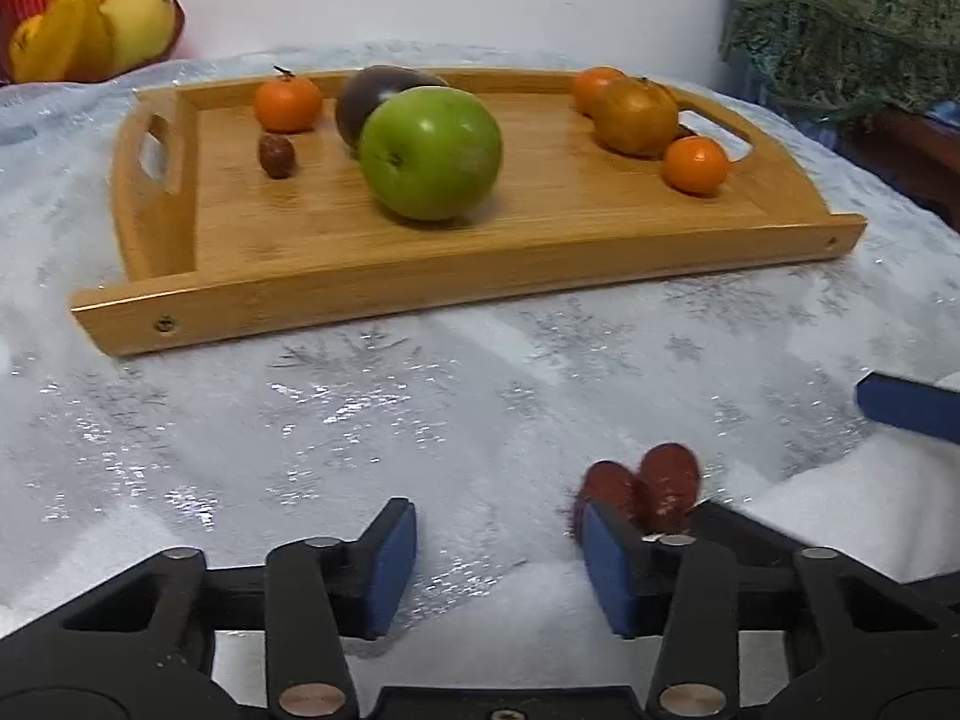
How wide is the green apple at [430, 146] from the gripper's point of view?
6 cm, roughly.
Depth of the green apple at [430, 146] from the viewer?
The camera is 24 cm from the green apple at [430, 146].
